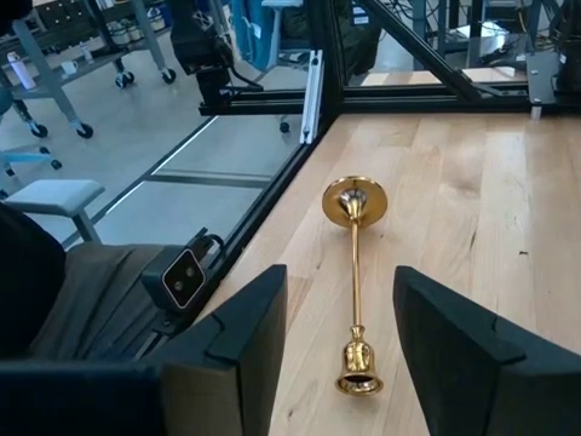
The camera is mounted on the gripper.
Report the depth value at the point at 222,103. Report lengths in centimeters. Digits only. 75.9
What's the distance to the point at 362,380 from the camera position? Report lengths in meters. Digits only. 0.274
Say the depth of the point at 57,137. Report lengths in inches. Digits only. 130.2
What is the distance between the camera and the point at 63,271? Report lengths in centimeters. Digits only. 68.0
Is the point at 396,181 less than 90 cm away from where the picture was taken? Yes
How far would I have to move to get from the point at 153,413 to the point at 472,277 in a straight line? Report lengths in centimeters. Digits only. 35.0
